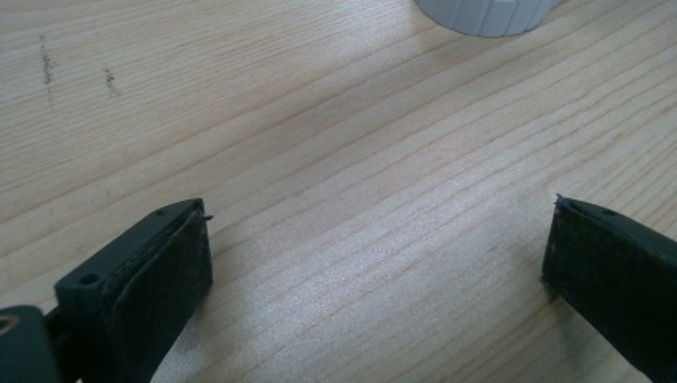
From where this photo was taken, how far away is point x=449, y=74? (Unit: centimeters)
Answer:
I'd say 12.9 cm.
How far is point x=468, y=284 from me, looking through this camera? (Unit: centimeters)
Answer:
About 9.3 cm from the camera.
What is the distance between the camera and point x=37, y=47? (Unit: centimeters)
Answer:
It's about 13.7 cm away.
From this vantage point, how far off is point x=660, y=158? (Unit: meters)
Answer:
0.110 m from the camera.
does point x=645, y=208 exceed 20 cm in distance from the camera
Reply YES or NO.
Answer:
NO
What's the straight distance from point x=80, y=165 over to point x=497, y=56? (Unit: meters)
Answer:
Estimated: 0.153 m.
